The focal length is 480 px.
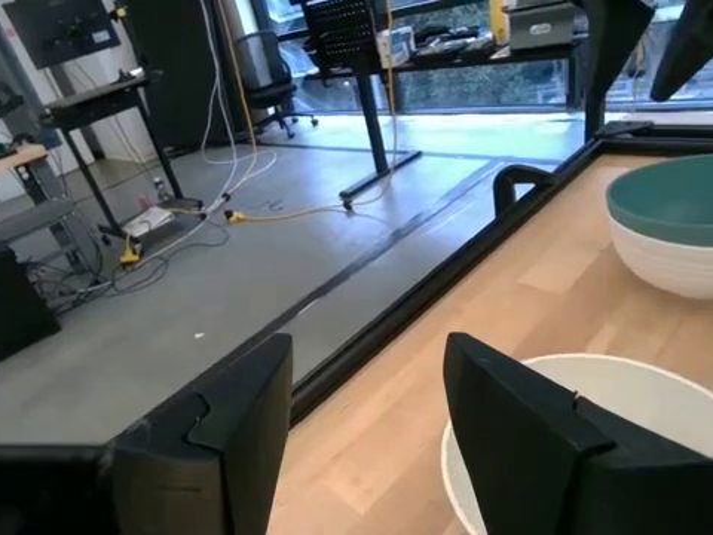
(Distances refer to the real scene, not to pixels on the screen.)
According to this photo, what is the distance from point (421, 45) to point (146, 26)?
2.518 m

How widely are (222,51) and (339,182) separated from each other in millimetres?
1593

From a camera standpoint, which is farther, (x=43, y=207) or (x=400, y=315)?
(x=43, y=207)

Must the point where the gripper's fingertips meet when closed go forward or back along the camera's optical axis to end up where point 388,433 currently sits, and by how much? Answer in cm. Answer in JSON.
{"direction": "forward", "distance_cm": 25.8}

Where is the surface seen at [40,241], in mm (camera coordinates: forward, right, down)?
(3338, -2296, -189)

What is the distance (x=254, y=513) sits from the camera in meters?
0.071

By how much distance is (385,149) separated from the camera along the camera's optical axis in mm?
3764

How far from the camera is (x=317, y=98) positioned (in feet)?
15.058

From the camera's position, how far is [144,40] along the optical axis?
12.251 feet

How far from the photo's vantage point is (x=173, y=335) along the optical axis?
7.470ft

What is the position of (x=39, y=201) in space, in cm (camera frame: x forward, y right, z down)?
(253.0, -174.8, -36.4)

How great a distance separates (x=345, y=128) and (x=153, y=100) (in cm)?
172.0

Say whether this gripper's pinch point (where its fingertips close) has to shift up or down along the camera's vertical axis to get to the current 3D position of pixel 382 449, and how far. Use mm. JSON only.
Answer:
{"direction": "down", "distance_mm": 115}

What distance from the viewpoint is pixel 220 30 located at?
3809 mm

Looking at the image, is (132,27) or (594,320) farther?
(132,27)

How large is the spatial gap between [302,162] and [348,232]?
1.522 metres

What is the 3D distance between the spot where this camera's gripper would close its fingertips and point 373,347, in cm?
34.1

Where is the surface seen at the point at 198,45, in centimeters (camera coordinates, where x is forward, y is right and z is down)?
(389.1, -131.0, -183.4)

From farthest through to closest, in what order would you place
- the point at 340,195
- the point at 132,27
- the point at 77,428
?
the point at 132,27 > the point at 340,195 > the point at 77,428

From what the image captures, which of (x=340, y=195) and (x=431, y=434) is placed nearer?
(x=431, y=434)

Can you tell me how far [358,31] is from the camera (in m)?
2.406

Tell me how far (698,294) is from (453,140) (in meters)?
3.474

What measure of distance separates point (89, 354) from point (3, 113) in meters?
1.157

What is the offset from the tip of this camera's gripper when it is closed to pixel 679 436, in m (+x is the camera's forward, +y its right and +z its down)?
(0.164, 0.175, 0.074)

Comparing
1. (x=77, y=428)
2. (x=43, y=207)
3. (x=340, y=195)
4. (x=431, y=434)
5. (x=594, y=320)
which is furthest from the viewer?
(x=340, y=195)

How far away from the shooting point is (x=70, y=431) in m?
1.827

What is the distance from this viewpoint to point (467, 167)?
3203 mm
